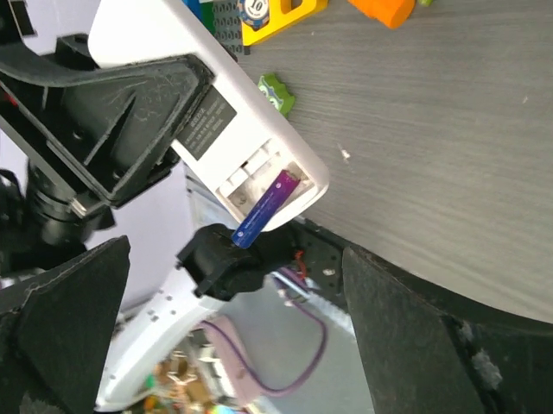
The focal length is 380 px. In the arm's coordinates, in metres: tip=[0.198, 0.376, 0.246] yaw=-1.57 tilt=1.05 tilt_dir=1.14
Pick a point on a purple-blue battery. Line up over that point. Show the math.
Purple-blue battery: pixel (283, 185)
Going straight down, the gripper lands at: (515, 147)
Error right in the picture ~ -0.013 m
Error up in the picture ~ 0.015 m (measured in the arm's xy plane; from this camera angle, the point appears below the landing spot)
Picture right, in the arm's axes = (cos(yaw), sin(yaw)) = (cos(-1.57), sin(-1.57)) = (0.001, -1.000)
Picture up, in the arm's axes = (-sin(yaw), cos(yaw)) = (1.000, 0.001)
Move = error right * picture right + error up * picture up = -0.013 * (0.001, -1.000) + 0.015 * (1.000, 0.001) = (0.015, 0.013) m
New position = tip + move = (0.198, 0.376) + (0.015, 0.013) = (0.213, 0.389) m
Length of the move = sqrt(0.015**2 + 0.013**2) = 0.01985 m
Lined up to begin with (within 0.02 m)? 0.01985 < 0.02, so yes
